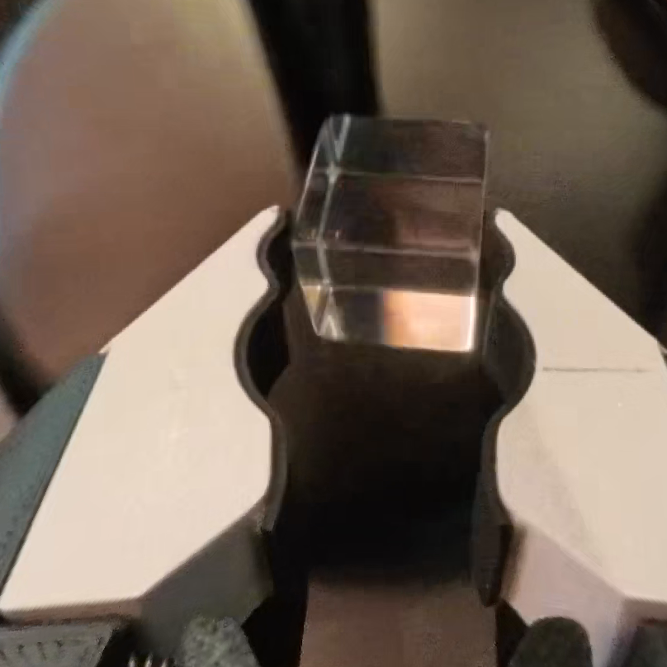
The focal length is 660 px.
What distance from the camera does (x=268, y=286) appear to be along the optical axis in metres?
0.108

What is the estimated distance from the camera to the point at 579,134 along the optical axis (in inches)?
7.42

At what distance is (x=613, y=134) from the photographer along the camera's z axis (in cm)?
18.8

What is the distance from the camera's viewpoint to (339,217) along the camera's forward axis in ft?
0.408

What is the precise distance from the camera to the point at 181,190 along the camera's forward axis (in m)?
0.195

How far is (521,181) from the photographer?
186 mm
